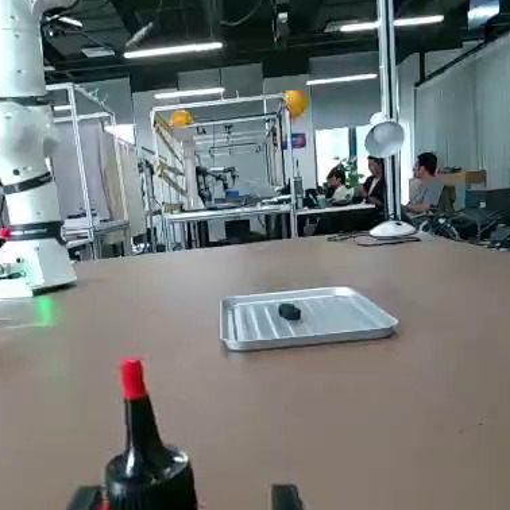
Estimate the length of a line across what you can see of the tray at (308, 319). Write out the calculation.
True span ≈ 20.1 cm
Edge pixels: (220, 325), (384, 310)
Apparent span = sqrt((384 - 220)^2 + (325 - 310)^2) = 165 px
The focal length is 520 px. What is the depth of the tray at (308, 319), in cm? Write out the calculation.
Distance from the camera = focal length * true span / apparent span = 520 * 20.1 / 165 = 63.3 cm
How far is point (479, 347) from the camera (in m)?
0.503
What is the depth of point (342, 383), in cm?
44.9
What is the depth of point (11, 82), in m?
1.073
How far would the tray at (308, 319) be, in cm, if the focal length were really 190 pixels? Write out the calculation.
Distance from the camera = focal length * true span / apparent span = 190 * 20.1 / 165 = 23.1 cm
